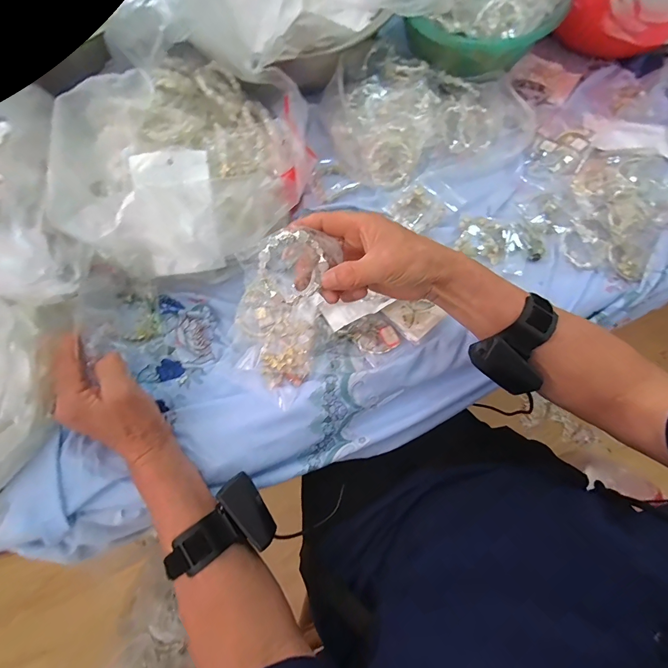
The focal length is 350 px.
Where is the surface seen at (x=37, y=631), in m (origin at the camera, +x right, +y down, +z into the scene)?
(-0.942, 0.945, 1.121)

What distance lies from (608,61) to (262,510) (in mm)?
818

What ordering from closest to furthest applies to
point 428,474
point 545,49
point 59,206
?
point 59,206 → point 428,474 → point 545,49

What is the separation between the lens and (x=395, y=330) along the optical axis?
408mm

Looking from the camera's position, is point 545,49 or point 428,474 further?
point 545,49

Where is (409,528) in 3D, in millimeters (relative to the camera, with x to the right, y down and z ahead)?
(83, 214, 388)

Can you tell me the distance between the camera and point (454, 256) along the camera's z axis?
0.315 metres

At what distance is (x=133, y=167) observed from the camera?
0.368 metres

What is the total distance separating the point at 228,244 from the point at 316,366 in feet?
0.570

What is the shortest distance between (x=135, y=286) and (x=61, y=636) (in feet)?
4.747

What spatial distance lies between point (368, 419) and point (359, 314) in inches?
5.10

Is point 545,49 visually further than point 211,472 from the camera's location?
Yes

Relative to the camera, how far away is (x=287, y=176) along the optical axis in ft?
1.330

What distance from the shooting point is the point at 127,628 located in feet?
2.695

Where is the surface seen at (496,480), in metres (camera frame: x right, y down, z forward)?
(0.164, 0.147, 0.355)

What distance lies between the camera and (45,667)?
3.663 ft

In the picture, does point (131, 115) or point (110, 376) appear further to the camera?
point (131, 115)

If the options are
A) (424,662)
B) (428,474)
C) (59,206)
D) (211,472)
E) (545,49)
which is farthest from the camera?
(545,49)

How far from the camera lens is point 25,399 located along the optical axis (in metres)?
0.304

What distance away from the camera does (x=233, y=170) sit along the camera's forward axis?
415 millimetres

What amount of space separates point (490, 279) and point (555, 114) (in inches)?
15.10

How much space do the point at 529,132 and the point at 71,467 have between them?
67.5cm

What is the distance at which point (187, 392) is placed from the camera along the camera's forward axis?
1.278 ft
